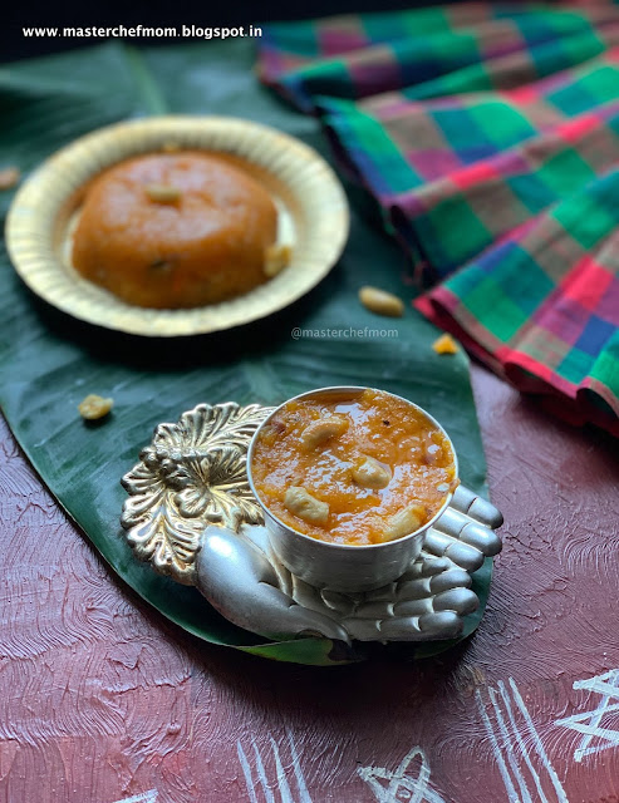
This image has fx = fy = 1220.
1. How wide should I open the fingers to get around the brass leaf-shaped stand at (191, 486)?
7.4cm.
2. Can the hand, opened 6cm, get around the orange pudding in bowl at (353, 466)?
No.
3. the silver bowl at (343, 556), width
7.6cm.
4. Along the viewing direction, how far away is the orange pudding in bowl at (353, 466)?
46.7cm.
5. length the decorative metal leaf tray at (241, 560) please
14.6cm.
